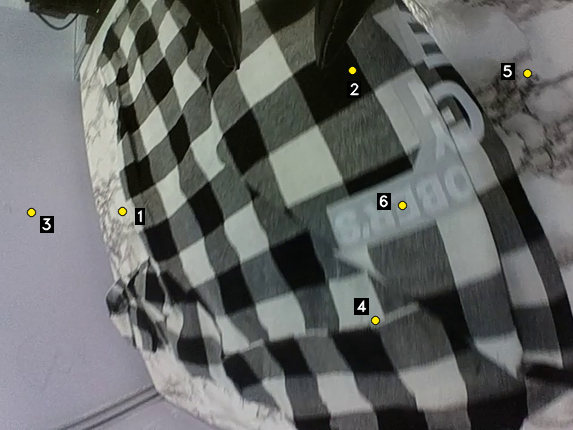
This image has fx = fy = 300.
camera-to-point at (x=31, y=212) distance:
44 centimeters.
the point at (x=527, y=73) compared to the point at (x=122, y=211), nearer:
The point at (x=527, y=73).
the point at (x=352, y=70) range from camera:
15 centimeters.
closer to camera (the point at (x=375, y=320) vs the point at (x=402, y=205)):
The point at (x=402, y=205).
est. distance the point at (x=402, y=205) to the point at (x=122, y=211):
41 centimeters.
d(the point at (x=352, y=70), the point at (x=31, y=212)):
60 centimeters.
